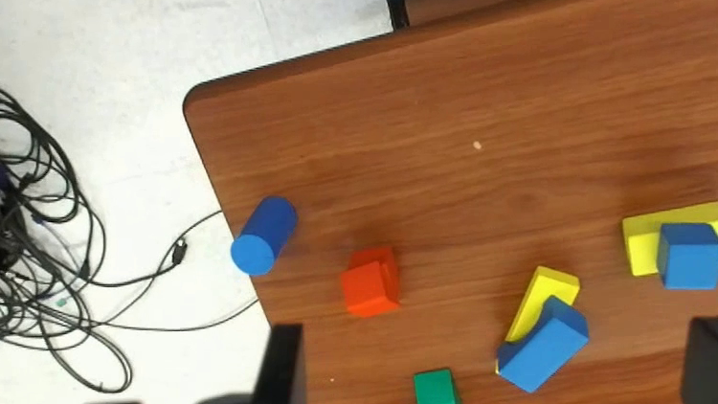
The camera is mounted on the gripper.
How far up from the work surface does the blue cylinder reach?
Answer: about 6.4 cm
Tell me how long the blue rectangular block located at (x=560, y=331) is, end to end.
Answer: about 6.7 cm
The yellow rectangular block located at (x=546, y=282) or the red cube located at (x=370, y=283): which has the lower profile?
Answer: the yellow rectangular block
